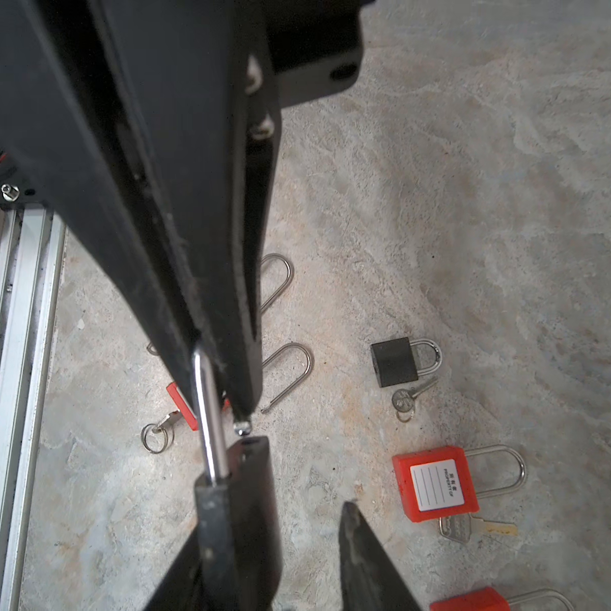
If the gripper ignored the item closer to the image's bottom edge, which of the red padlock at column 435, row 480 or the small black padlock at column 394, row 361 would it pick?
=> the small black padlock
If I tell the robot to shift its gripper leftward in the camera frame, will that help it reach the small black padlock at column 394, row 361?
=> no
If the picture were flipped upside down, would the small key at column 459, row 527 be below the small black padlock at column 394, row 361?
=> no
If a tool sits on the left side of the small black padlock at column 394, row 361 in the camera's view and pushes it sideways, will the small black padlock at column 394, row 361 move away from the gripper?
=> yes
